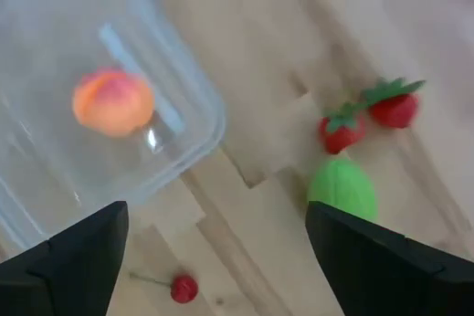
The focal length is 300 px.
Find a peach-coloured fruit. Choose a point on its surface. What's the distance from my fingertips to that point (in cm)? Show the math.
Where the fingertips would meet: at (226, 213), depth ≈ 10.9 cm
Peach-coloured fruit: at (112, 95), depth ≈ 21.8 cm
Ahead = object depth - fingertip depth = 21.8 - 10.9 = 10.9 cm
Right of the fingertips ≈ -7.3 cm
Down from the fingertips ≈ -6.8 cm
Straight-line distance = √(ahead² + right² + down²) = √(10.9² + (-7.3)² + (-6.8)²) = 14.8 cm
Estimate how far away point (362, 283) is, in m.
0.08
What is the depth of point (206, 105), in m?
0.26
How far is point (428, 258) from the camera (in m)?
0.07
